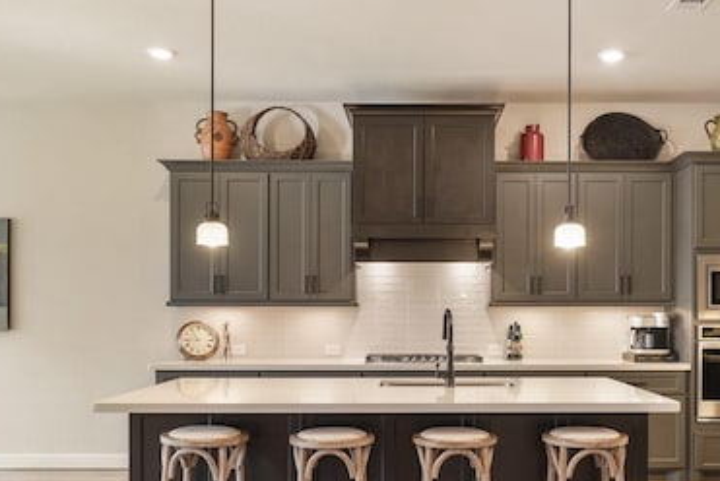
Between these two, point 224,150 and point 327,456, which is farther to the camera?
point 224,150

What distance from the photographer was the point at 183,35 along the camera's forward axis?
15.6 ft

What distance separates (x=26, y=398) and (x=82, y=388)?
0.44 meters

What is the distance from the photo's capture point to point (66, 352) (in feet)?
20.5

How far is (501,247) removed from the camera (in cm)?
582

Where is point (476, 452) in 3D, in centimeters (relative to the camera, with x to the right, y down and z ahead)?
(48, 88, 316)

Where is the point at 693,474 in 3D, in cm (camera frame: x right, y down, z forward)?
(235, 164, 530)

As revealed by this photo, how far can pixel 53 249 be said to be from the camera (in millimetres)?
6310

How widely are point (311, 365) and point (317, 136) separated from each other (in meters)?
1.82

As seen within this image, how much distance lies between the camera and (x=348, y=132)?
625 cm

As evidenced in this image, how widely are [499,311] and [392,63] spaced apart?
82.5 inches

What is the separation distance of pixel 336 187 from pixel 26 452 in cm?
318

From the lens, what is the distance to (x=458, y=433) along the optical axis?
315cm

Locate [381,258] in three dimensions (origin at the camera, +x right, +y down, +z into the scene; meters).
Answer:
(0.16, 0.14, 5.80)

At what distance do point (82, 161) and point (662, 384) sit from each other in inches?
185

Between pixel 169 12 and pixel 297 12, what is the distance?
68cm

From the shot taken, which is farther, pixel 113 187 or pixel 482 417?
pixel 113 187

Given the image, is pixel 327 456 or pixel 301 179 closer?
pixel 327 456

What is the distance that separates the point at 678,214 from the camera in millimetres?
5702

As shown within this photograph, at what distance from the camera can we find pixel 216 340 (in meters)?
6.08

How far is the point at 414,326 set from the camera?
20.0 ft
